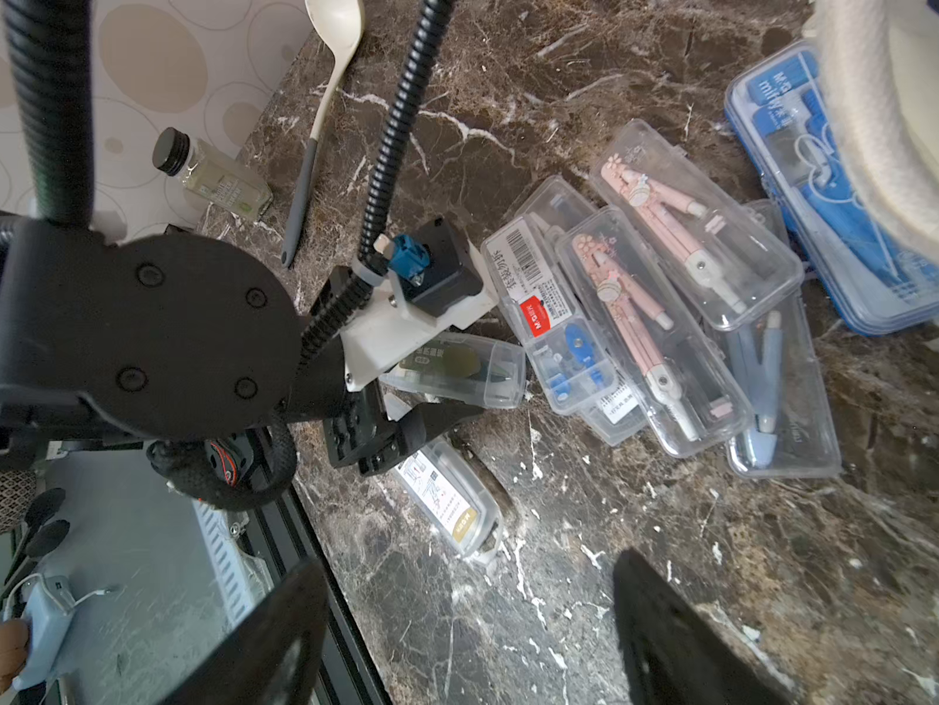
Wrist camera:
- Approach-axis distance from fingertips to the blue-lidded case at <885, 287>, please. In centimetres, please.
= 12.0
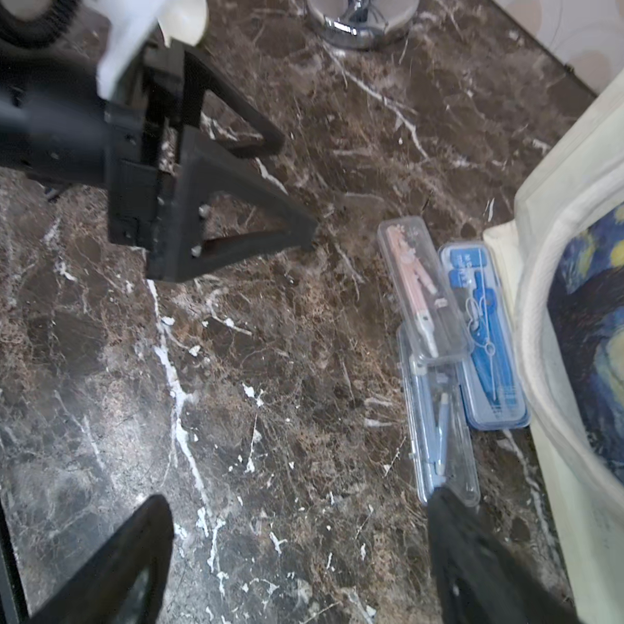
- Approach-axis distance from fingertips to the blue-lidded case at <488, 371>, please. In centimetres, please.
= 18.0
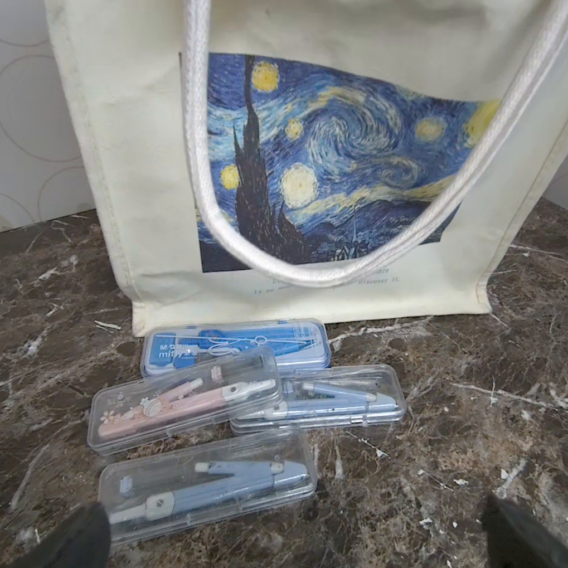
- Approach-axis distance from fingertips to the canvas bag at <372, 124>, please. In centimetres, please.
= 21.6
